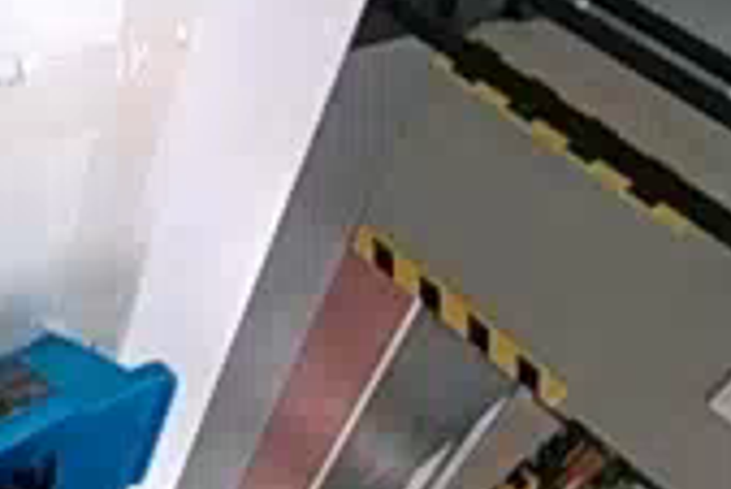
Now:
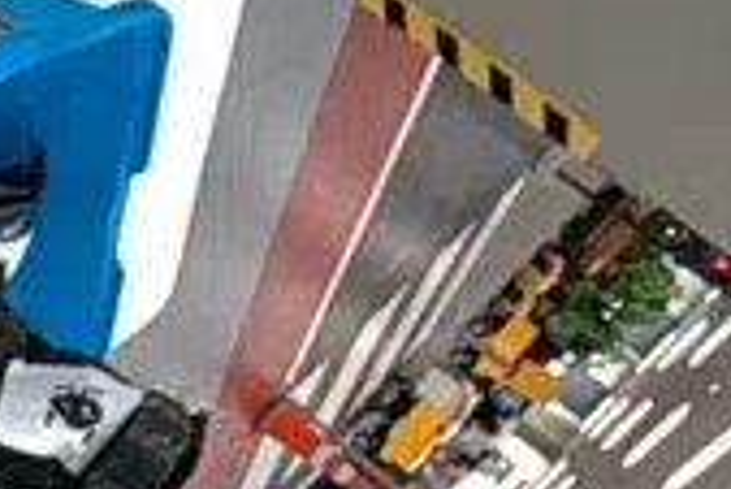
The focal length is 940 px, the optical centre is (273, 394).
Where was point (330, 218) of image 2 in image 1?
[315, 424]
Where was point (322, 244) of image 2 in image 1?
[305, 448]
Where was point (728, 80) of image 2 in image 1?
[686, 349]
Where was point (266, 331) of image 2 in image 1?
out of view
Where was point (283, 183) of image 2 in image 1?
[269, 400]
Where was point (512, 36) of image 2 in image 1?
[490, 291]
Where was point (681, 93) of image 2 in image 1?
[643, 356]
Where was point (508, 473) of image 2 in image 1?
out of view
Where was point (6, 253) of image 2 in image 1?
out of view
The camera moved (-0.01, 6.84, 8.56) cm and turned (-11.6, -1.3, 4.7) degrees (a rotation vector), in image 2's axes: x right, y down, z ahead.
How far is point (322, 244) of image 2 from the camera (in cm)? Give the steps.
Match in image 1: (305, 448)
Lens distortion: small
Corrected for the turn = (305, 448) rotated by (11.6, 1.3, -4.7) degrees = (323, 253)
Shift in y = 253 - 244 = 9 px, too small to triangulate
Depth by eye: about 404.3 cm
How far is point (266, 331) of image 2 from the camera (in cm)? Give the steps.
Match in image 1: out of view, so can't triangulate
Depth by eye: about 424.7 cm
